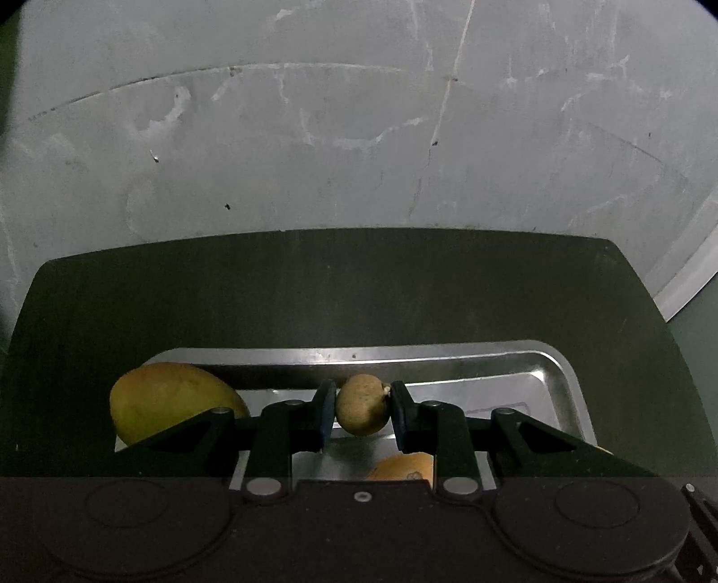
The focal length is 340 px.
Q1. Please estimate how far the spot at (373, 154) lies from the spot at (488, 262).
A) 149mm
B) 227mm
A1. A

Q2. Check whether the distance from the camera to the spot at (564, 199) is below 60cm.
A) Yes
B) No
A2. A

